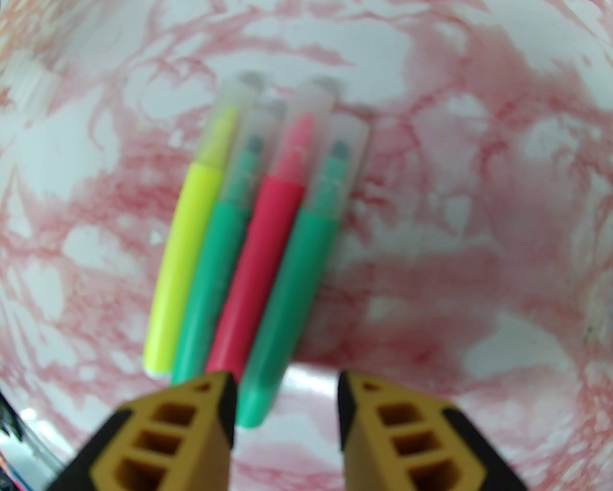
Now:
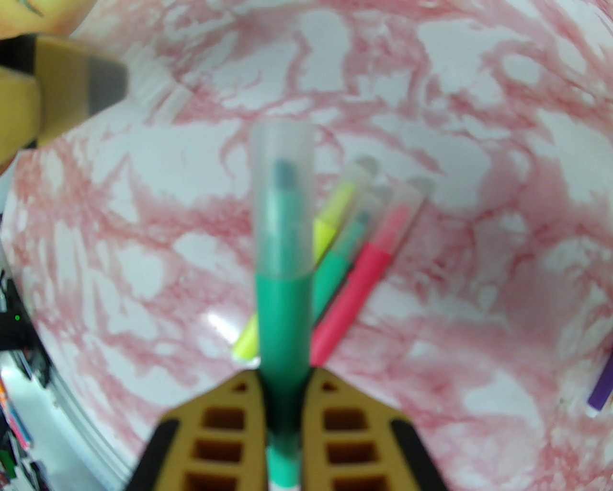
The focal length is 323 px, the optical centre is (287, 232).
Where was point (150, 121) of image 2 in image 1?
[29, 123]
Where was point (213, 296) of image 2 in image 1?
[109, 298]
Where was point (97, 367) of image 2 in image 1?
[46, 408]
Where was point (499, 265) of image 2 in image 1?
[462, 165]
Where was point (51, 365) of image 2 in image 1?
[17, 416]
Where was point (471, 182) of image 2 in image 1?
[392, 67]
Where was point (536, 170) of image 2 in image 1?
[475, 41]
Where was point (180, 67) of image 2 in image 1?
[52, 57]
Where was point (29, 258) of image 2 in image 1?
out of view
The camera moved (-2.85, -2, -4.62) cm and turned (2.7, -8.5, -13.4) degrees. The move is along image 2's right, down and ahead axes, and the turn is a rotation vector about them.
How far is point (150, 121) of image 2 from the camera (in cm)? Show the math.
In image 1: (29, 123)
Lens distortion: too large to triangulate
Estimated depth: about 24.4 cm
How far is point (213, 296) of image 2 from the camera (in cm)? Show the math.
In image 1: (109, 298)
Lens distortion: too large to triangulate
Estimated depth: about 20.3 cm
